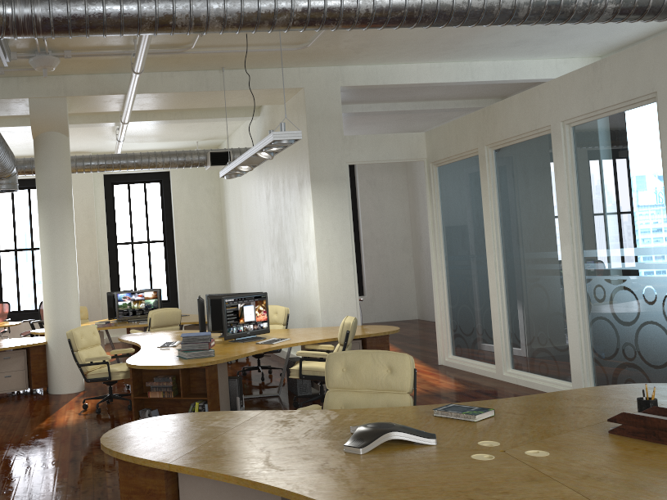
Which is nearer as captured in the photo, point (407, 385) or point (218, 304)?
point (407, 385)

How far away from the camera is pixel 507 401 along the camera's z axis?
477 centimetres

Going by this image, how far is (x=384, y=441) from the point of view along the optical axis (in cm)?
369

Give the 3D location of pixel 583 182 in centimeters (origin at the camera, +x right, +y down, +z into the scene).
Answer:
(250, -69, 821)

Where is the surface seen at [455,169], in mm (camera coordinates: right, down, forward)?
(1626, -1109, 10616)

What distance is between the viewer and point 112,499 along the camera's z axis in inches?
203

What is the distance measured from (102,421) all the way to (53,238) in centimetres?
306

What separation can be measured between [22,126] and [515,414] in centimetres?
1015

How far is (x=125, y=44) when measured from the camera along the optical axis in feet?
28.0

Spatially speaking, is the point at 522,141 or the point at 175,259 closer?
the point at 522,141

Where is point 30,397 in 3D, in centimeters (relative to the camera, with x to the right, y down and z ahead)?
(-413, 205, 945)

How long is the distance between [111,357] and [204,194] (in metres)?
8.57

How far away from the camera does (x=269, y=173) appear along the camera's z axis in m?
12.7

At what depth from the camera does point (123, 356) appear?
8.84 m

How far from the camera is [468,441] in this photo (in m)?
3.81

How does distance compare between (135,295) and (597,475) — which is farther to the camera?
(135,295)

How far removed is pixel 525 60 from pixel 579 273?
463 cm

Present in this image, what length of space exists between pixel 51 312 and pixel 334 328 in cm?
391

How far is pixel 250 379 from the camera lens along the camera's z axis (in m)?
10.4

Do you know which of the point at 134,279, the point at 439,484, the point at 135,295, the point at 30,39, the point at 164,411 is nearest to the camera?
the point at 439,484

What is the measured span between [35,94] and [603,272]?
23.6 ft

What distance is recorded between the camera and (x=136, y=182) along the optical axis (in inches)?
661

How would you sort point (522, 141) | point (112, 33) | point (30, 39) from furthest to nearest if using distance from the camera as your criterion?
point (522, 141) → point (30, 39) → point (112, 33)
